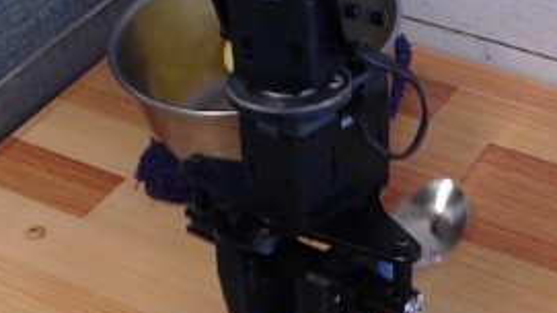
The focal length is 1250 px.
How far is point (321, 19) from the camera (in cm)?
37.9
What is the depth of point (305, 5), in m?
0.370
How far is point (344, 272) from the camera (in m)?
0.412
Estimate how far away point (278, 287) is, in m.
0.453
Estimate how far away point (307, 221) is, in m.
0.408
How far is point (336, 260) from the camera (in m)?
0.414
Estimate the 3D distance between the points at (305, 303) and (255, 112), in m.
0.070
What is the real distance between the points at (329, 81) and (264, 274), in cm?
8.2
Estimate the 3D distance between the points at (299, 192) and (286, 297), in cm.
6.7
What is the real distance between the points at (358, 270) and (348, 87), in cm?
6.2
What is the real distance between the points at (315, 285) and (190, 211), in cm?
7.0
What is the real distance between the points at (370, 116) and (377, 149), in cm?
1.4
